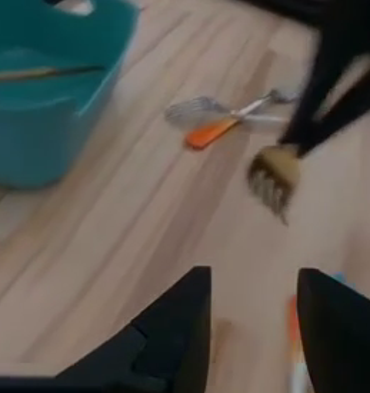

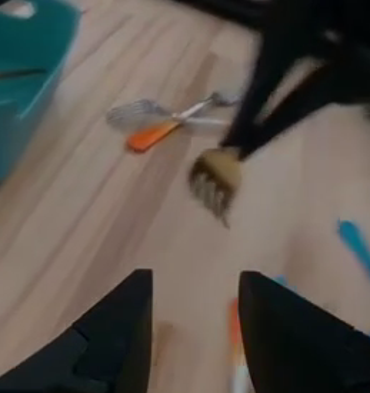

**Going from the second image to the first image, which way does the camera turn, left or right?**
Left

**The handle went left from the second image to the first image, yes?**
No

